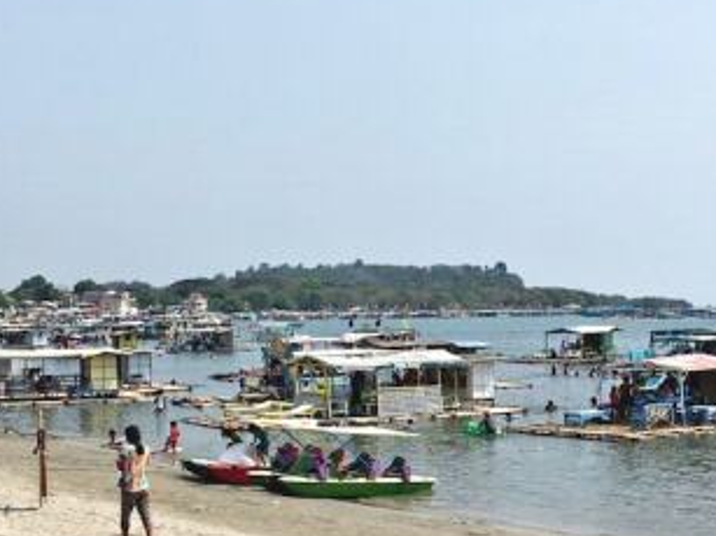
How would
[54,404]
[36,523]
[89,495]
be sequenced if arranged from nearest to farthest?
1. [36,523]
2. [89,495]
3. [54,404]

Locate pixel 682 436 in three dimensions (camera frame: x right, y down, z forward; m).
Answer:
(10.46, 5.50, 37.84)

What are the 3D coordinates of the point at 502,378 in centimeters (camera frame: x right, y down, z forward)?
(878, 679, 7074)

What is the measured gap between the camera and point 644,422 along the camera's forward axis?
3838 centimetres

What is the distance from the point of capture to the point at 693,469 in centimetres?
3060

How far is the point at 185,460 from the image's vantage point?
83.1 feet

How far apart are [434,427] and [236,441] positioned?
1637 centimetres

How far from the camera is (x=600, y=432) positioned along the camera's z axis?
37.0 meters

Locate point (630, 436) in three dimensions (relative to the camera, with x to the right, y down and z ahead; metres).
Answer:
(8.40, 5.24, 35.99)

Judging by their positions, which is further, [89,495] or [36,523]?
[89,495]

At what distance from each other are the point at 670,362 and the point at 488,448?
361 inches

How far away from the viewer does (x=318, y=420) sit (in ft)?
126

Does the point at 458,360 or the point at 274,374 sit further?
the point at 274,374

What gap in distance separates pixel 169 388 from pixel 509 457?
2646cm

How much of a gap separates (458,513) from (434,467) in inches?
299

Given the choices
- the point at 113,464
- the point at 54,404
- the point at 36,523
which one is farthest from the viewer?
the point at 54,404

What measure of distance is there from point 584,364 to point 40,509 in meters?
62.2

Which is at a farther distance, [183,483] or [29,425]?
[29,425]

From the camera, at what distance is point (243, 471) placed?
2392 centimetres

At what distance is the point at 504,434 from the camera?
38.0 meters

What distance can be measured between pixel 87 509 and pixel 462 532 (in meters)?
6.65

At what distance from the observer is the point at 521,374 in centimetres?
7657

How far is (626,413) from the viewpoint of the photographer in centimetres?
4029
